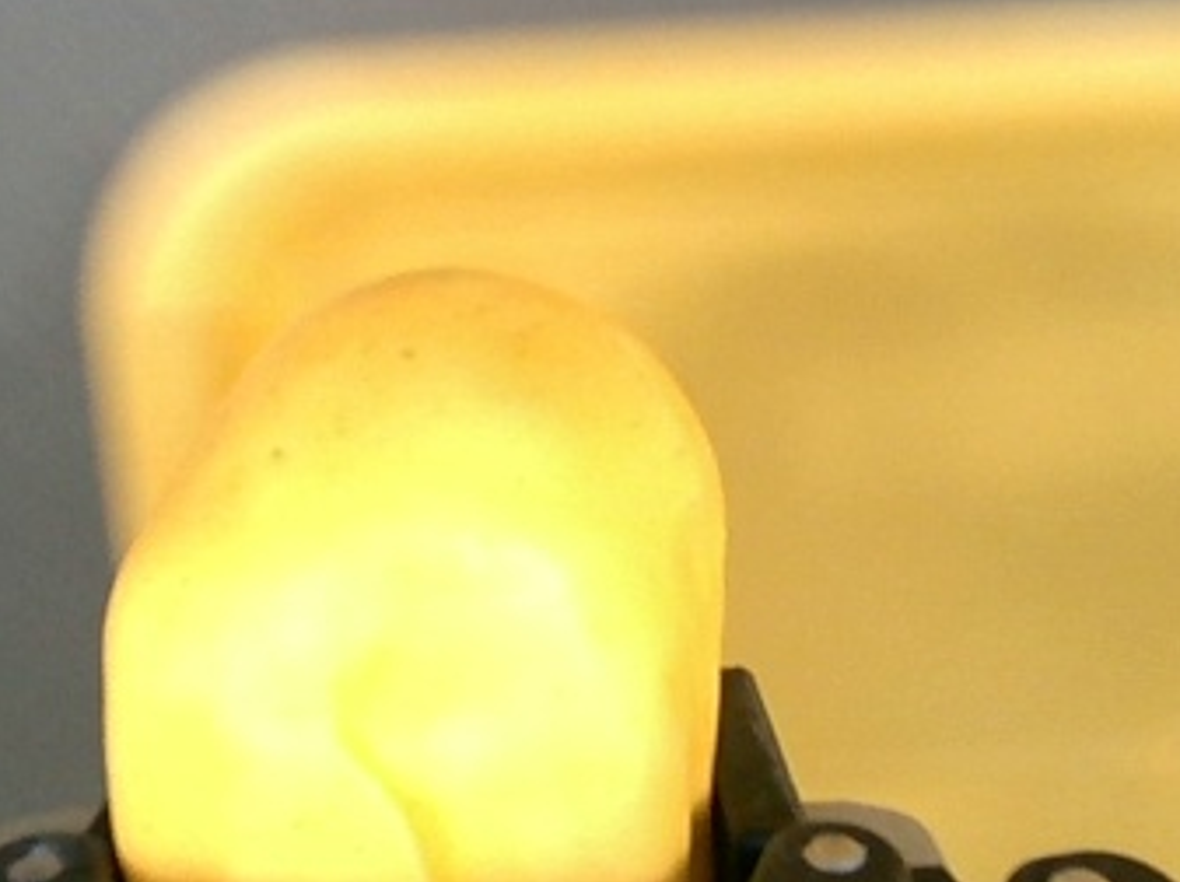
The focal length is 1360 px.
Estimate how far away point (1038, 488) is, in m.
0.224
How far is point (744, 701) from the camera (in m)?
0.149
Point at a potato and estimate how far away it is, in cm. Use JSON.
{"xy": [414, 617], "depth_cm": 10.7}
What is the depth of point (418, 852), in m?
0.106
